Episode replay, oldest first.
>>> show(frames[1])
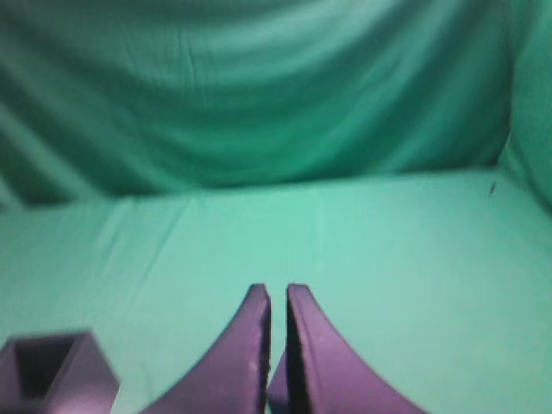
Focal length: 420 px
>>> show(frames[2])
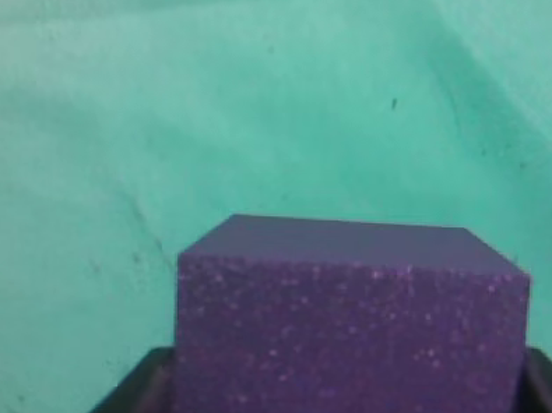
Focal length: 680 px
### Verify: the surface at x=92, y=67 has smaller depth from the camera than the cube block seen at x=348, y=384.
no

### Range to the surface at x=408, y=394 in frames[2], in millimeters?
112

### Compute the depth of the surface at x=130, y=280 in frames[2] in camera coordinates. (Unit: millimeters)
177

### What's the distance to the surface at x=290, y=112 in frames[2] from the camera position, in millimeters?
169

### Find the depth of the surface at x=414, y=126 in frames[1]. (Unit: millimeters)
706

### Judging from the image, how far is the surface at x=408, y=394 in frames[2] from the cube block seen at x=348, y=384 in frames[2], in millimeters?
10

